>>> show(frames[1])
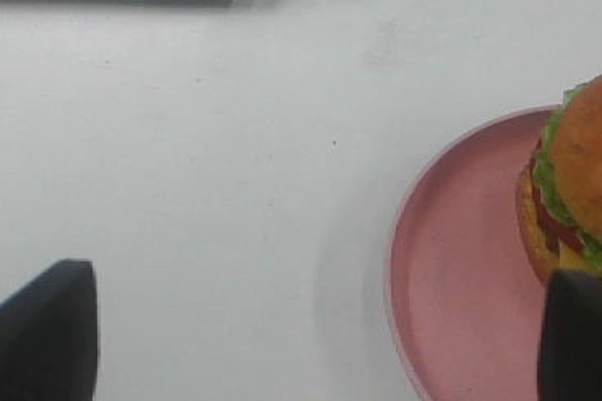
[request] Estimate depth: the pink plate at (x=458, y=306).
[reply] ~38.1 centimeters.
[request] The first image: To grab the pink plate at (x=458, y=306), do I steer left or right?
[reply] Right.
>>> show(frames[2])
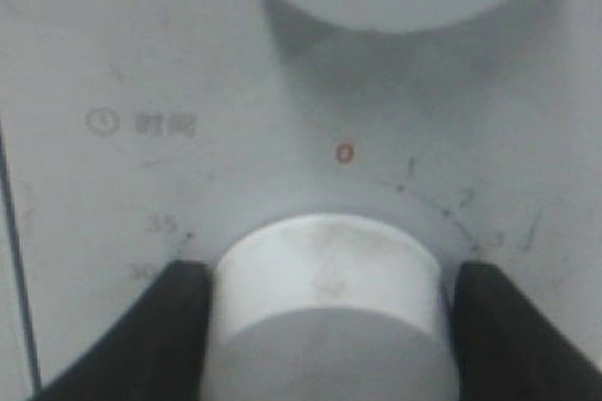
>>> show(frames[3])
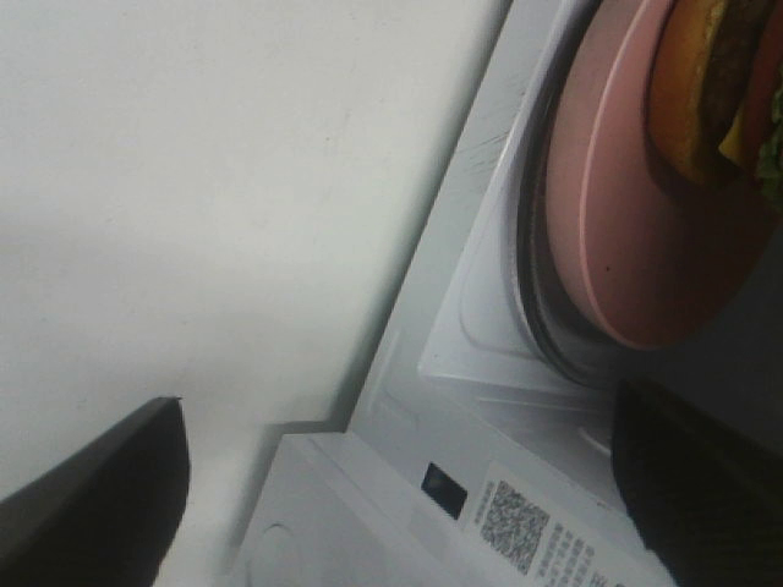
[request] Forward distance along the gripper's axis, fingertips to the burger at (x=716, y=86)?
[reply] ~17.7 centimeters.
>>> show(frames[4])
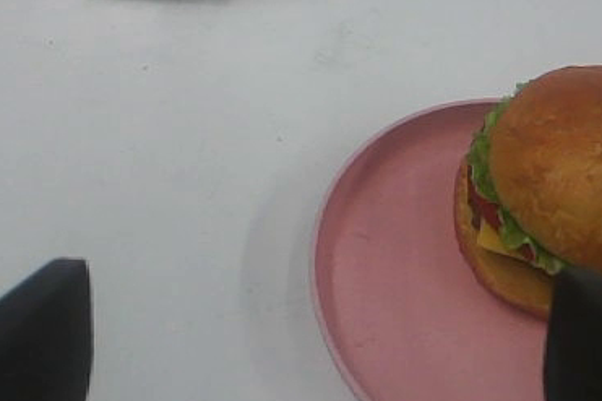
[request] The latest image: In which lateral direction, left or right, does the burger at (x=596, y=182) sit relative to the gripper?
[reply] Right.
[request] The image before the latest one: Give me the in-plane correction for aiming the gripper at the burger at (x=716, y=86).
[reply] Right: 14.5 centimeters, then up: 5.2 centimeters.
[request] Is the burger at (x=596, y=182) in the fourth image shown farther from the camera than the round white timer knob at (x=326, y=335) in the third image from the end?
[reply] Yes.
